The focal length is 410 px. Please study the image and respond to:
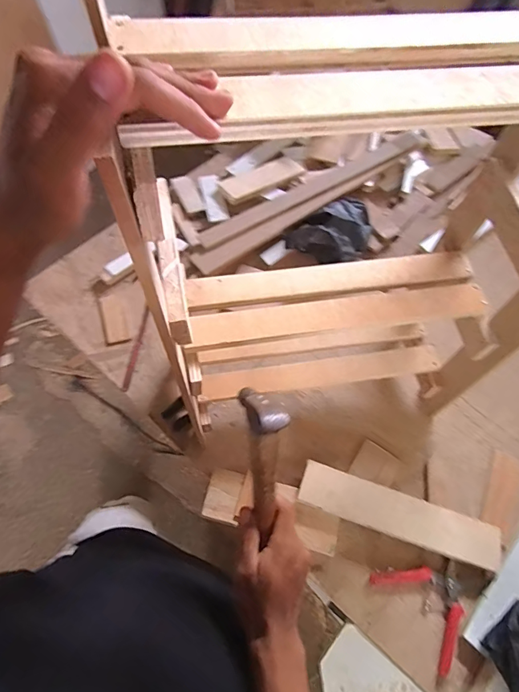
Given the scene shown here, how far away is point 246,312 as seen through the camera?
0.556 meters

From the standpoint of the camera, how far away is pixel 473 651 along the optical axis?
619 millimetres

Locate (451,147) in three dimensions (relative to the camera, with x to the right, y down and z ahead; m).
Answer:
(0.500, -0.516, 1.079)

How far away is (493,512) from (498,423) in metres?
0.175

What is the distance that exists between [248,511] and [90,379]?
1259mm

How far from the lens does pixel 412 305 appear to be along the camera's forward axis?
58.2 cm

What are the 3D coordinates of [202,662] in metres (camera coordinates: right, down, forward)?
(-0.057, 0.319, 0.418)

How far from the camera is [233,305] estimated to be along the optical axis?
0.564 meters

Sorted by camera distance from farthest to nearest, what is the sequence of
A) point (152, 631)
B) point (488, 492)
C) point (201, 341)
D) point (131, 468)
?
point (131, 468), point (488, 492), point (201, 341), point (152, 631)

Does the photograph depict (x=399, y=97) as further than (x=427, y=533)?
No

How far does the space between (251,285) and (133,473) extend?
1.094 meters

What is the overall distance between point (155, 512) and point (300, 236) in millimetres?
1036

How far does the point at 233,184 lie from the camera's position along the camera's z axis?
1.009 meters

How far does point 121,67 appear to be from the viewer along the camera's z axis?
0.175 metres

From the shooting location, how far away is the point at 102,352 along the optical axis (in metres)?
0.814

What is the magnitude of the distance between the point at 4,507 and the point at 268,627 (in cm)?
128.7

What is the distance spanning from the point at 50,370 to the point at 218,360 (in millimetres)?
1138

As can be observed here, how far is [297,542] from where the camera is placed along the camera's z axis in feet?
1.449

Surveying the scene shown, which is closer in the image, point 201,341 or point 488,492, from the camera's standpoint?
point 201,341

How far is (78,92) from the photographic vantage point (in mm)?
180

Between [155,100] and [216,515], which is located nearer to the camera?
[155,100]

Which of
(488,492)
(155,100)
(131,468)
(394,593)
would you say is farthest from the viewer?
(131,468)

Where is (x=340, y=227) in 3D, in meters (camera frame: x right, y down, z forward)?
(0.175, -0.256, 0.892)
